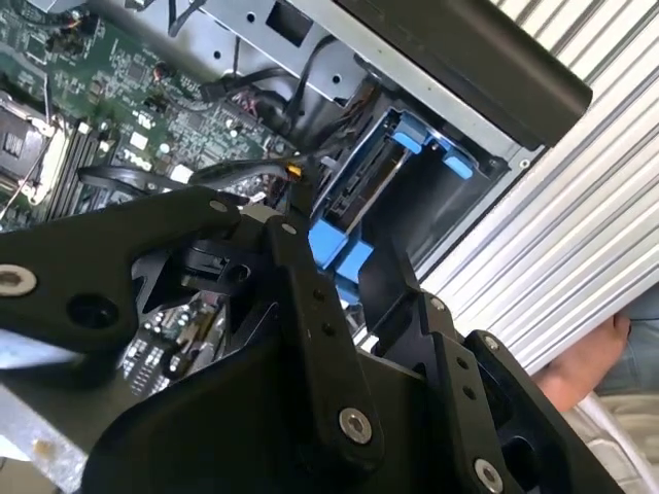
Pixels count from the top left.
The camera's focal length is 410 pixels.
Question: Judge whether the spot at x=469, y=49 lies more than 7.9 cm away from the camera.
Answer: Yes

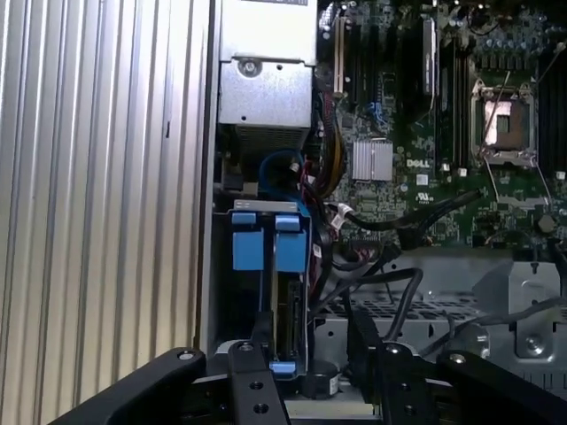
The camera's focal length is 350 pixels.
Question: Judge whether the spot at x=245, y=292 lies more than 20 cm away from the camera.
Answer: Yes

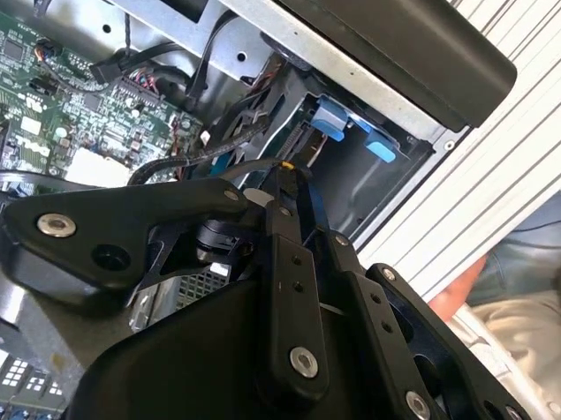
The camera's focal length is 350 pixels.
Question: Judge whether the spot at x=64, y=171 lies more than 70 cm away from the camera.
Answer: No

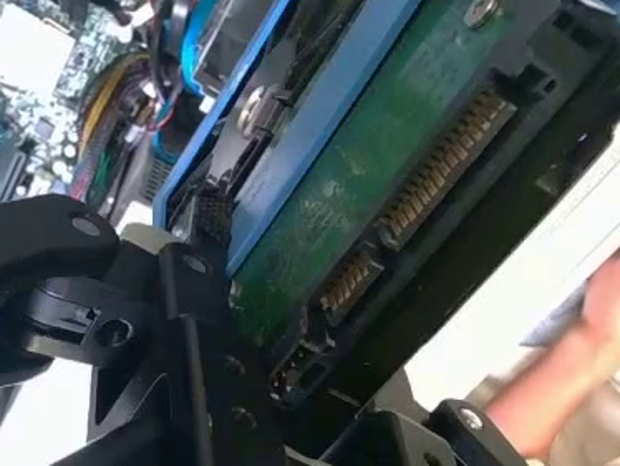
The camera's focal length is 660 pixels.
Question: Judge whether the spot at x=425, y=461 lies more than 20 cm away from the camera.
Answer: No

